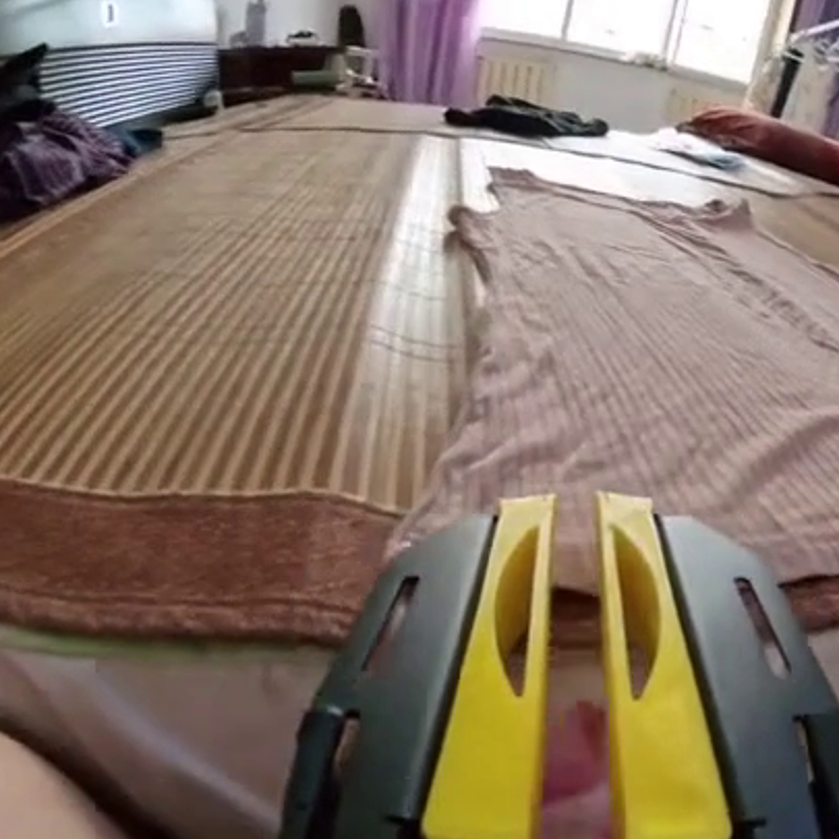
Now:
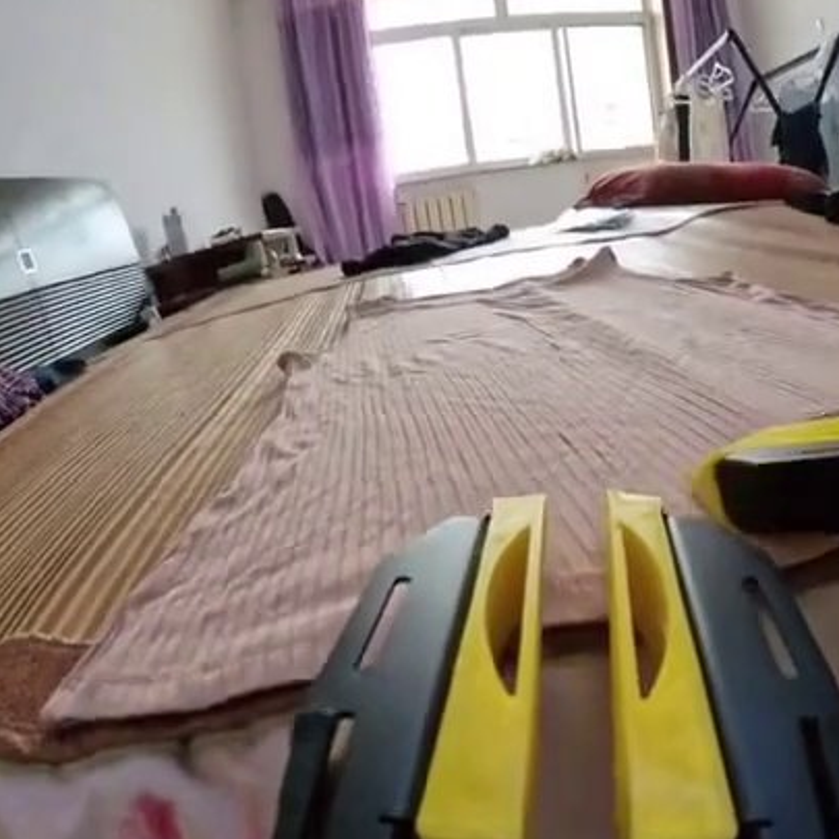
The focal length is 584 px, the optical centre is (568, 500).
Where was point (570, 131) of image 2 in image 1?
[670, 42]
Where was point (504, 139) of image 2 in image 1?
[602, 28]
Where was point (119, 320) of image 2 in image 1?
[182, 95]
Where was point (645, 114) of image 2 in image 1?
[748, 53]
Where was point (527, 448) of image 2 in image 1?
[803, 425]
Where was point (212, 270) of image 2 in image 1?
[285, 70]
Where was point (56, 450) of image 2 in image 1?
[189, 236]
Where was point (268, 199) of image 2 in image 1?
[345, 12]
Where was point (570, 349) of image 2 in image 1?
[772, 318]
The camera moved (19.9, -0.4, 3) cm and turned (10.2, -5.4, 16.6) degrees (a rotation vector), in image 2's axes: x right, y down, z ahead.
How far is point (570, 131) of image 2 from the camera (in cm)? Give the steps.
Same point in image 1: (670, 42)
Lens distortion: too large to triangulate
Estimated depth ≈ 411.4 cm
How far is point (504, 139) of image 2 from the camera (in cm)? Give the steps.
Same point in image 1: (602, 28)
Lens distortion: too large to triangulate
Estimated depth ≈ 409.0 cm
